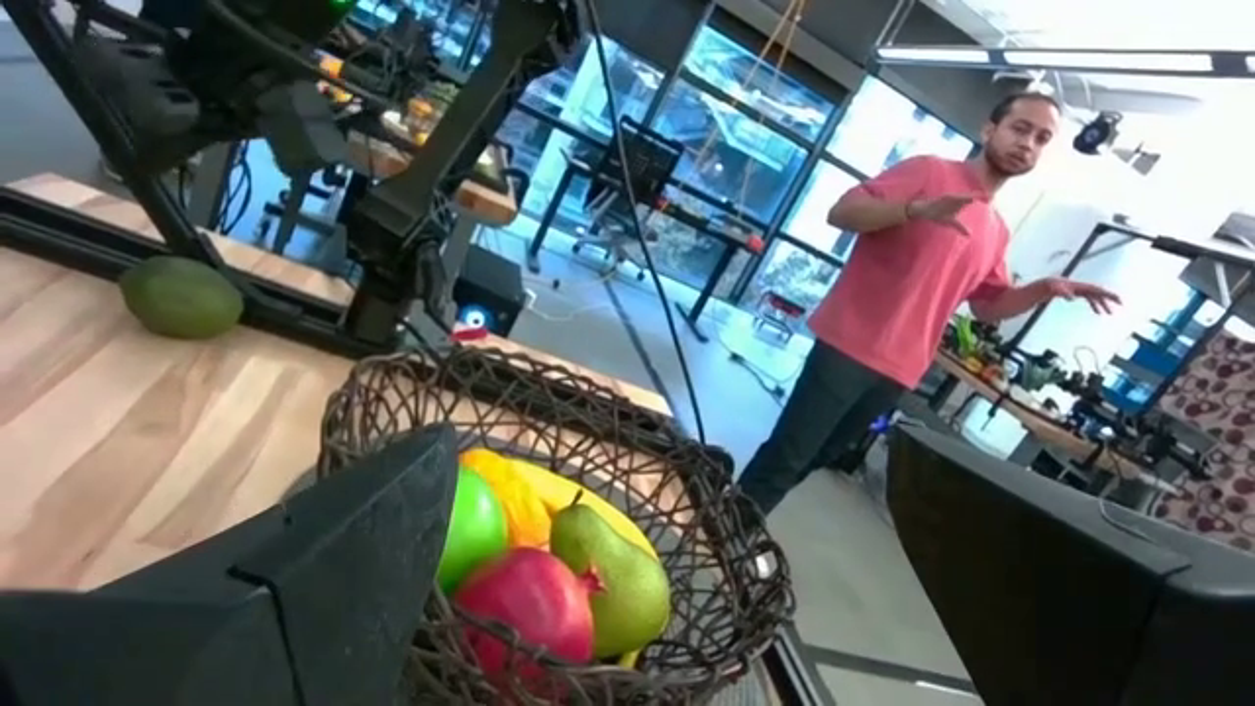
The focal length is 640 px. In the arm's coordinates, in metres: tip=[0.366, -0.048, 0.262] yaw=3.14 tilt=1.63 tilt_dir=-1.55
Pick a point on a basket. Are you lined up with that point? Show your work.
Basket: at (569, 550)
Spot straight below the gripper: below the picture
Offset right in the picture ~ 0.044 m
Offset up in the picture ~ 0.235 m
Picture right, in the arm's axes = (cos(yaw), sin(yaw)) = (cos(3.14), sin(3.14)) = (-1.000, 0.002)
Picture up, in the arm's axes = (-sin(yaw), cos(yaw)) = (-0.002, -1.000)
Move = offset right * picture right + offset up * picture up = 0.044 * (-1.000, 0.002) + 0.235 * (-0.002, -1.000) = (-0.044, -0.235) m
Goal = tip + move = (0.366, -0.048) + (-0.044, -0.235) = (0.322, -0.283) m
Length of the move = sqrt((-0.044)**2 + (-0.235)**2) = 0.239 m
Lined up (within 0.02 m)? 0.239 >= 0.02, so no
